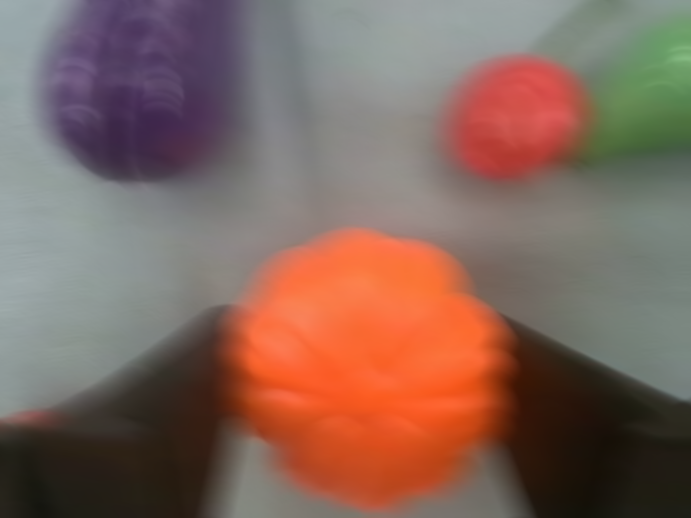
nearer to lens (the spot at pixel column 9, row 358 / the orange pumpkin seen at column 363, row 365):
the orange pumpkin seen at column 363, row 365
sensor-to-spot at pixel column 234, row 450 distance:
0.11 metres
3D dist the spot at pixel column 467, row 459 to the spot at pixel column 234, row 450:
0.05 metres
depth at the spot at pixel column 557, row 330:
0.11 metres
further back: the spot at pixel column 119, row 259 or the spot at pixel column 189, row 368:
the spot at pixel column 119, row 259
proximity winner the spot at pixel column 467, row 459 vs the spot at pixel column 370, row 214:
the spot at pixel column 467, row 459
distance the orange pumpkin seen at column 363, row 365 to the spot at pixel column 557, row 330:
0.05 metres
